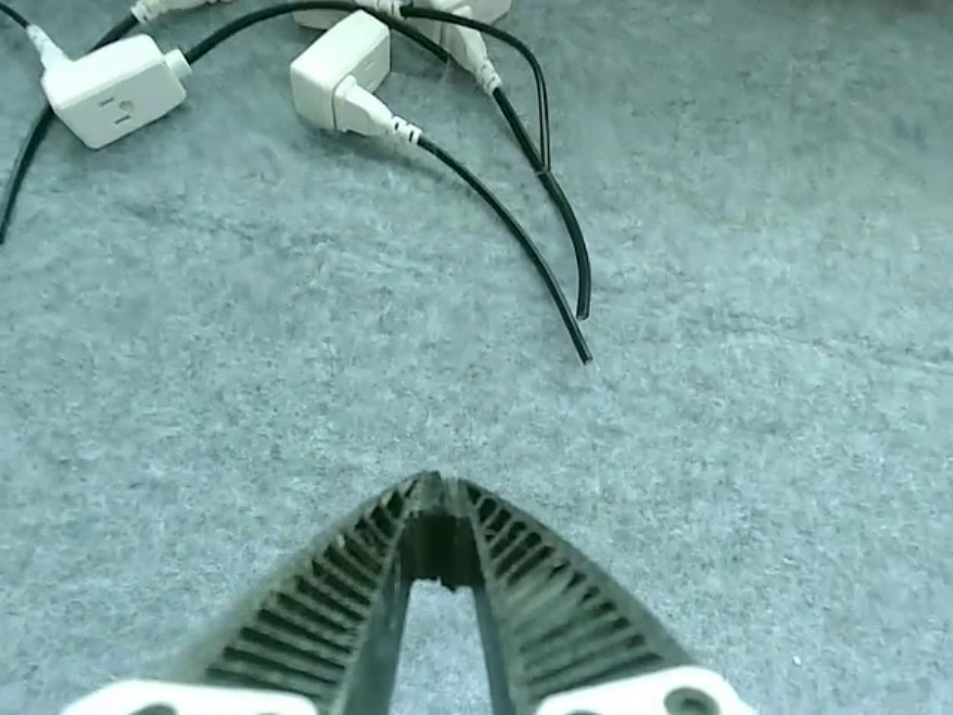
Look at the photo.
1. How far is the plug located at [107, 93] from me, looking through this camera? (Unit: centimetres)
27.7 centimetres
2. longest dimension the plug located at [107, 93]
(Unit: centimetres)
5.7 centimetres
